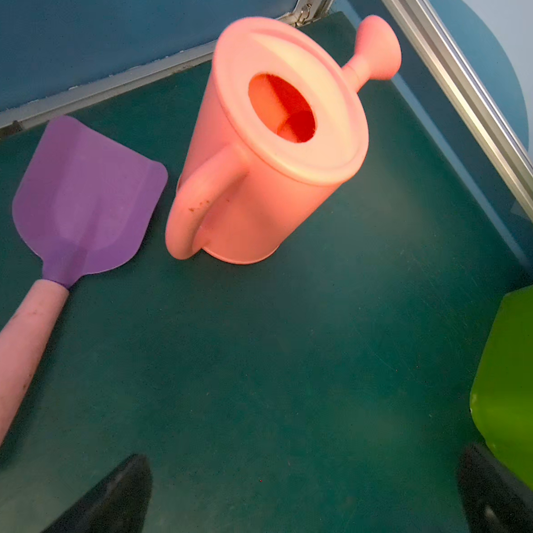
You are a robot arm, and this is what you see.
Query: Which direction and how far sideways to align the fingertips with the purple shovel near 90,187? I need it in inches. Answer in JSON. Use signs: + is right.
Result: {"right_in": -5.3}
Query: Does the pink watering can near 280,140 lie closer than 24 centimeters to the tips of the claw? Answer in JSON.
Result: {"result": true}
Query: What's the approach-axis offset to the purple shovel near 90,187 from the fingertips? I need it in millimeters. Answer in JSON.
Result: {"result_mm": 146}
